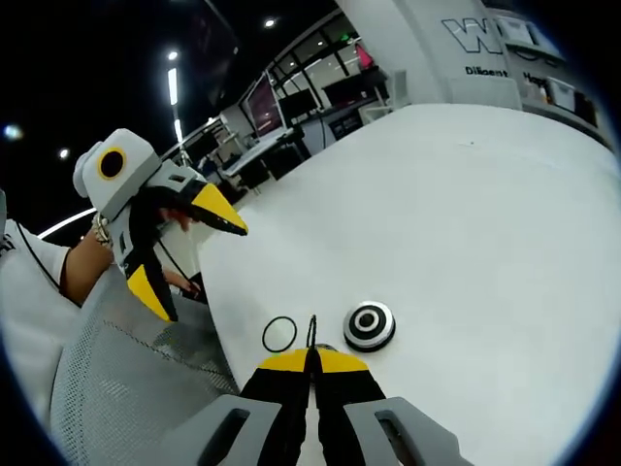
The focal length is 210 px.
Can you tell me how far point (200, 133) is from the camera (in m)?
4.21

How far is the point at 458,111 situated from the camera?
1.648ft

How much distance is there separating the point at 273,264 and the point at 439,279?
22.1cm

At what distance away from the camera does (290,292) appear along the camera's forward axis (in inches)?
9.50

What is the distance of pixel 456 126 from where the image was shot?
400 millimetres

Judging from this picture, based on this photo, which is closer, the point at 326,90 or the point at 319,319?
the point at 319,319

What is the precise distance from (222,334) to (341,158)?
485mm

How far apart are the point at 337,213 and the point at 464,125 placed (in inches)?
19.45

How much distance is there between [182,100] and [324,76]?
2.78 metres

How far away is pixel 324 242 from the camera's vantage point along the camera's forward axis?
28.3 centimetres

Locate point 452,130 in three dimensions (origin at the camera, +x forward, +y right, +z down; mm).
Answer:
(388, 372, -313)

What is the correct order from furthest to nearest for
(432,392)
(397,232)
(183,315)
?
(183,315) > (397,232) > (432,392)

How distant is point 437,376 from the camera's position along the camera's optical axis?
0.359 ft

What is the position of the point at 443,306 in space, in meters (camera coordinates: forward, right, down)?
(0.146, 0.112, 0.050)

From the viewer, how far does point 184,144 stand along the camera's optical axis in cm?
416.8

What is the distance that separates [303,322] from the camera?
0.20 meters

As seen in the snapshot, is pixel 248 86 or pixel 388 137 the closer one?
pixel 388 137
